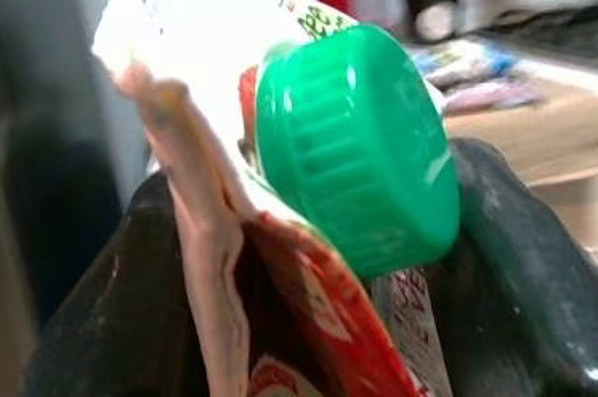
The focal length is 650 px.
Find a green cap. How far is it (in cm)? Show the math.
Pixel: (351, 140)
Opposite edges: (314, 42), (396, 268)
Size in pixels = √((396 - 314)² + (268 - 42)²) = 240 px
Physical size ≈ 2.5 cm
Depth = focal length · physical size / size in pixels = 650 · 2.5 / 240 = 6.8 cm
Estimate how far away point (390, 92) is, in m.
0.07
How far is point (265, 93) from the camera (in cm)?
6.9
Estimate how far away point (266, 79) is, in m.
0.07
